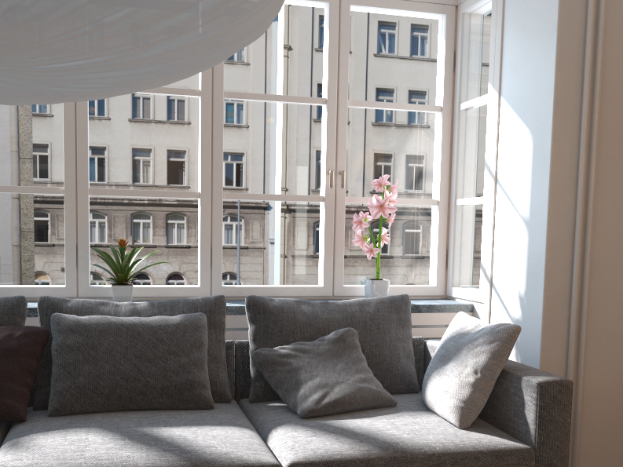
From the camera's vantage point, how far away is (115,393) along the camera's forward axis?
272cm

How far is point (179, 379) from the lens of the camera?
2798 mm

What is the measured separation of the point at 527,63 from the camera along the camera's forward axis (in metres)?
3.40

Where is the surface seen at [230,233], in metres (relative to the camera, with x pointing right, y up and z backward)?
(-6.62, -0.01, -56.87)

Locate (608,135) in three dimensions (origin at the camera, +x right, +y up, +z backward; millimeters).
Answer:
(1350, 442, -3265)

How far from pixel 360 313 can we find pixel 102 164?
5680 cm

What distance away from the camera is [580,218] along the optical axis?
3187 mm

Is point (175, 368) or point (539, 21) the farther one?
point (539, 21)

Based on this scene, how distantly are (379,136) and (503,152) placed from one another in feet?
166

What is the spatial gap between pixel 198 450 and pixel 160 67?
1435mm

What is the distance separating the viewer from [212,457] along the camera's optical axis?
226 centimetres

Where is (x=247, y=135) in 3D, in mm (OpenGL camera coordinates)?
(-5227, 7884, -57033)

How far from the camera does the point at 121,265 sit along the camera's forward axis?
3429 millimetres

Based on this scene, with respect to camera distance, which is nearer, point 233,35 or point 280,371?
point 233,35

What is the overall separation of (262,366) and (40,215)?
57913 millimetres

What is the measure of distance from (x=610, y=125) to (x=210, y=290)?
6.92 ft

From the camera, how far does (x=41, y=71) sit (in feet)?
4.03

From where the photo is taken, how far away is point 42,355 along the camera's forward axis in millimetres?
2863

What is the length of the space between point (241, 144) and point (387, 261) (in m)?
15.3

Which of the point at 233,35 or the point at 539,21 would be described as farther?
the point at 539,21

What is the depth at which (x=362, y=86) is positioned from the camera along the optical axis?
53.9 metres

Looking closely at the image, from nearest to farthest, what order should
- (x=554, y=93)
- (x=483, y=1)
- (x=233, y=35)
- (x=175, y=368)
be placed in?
(x=233, y=35), (x=175, y=368), (x=554, y=93), (x=483, y=1)

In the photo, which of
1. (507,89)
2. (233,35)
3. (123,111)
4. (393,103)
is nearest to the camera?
(233,35)
